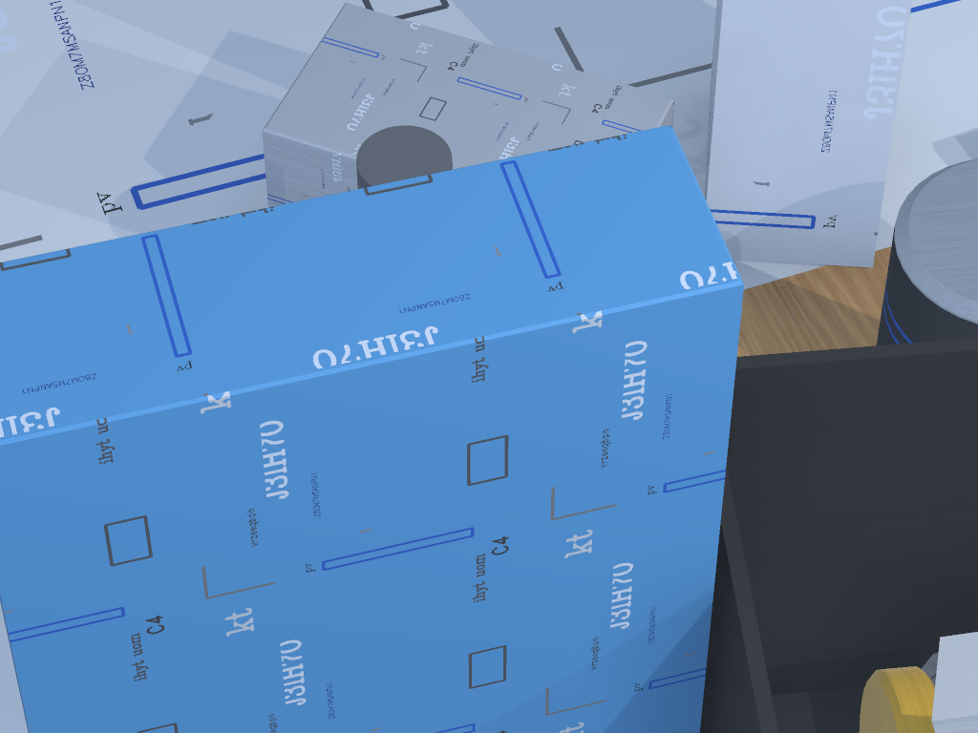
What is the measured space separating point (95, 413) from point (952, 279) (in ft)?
1.171

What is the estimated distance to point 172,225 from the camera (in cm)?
110.9

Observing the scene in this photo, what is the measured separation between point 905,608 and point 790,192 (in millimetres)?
188

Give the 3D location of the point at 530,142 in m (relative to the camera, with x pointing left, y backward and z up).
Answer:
(-0.014, -1.032, 0.077)

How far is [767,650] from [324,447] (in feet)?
0.938

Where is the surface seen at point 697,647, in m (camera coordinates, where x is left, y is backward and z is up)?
(-0.057, -0.817, -0.076)

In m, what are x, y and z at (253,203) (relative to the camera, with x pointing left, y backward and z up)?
(0.087, -1.116, 0.060)

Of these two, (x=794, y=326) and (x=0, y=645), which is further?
(x=794, y=326)

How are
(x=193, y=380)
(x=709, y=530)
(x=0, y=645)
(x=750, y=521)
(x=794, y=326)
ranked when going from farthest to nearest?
(x=794, y=326)
(x=0, y=645)
(x=750, y=521)
(x=709, y=530)
(x=193, y=380)

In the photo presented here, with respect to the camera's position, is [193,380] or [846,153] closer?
[193,380]

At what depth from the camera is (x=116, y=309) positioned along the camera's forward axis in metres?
0.698

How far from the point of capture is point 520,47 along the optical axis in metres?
1.169

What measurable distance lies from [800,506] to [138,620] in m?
0.240

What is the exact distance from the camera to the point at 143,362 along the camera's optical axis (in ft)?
2.255

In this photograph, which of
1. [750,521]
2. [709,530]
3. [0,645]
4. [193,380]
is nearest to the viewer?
[193,380]

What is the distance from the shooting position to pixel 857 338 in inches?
42.25

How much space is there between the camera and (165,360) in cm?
68.8

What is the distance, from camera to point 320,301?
0.699m

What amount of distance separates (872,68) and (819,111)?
0.089 feet

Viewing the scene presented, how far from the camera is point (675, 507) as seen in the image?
0.764 meters

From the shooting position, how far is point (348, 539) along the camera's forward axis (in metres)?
0.736

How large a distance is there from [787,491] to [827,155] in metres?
0.199
